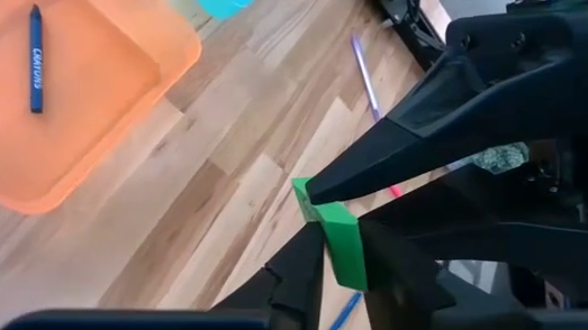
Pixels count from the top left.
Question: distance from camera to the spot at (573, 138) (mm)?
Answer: about 105 mm

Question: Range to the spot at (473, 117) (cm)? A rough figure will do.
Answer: about 10 cm

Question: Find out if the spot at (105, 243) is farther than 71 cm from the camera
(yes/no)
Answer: no

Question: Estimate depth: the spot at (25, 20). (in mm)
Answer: about 304 mm

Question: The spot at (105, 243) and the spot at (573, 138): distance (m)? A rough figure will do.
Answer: about 0.32 m

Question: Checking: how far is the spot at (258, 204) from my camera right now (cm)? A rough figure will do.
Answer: about 40 cm

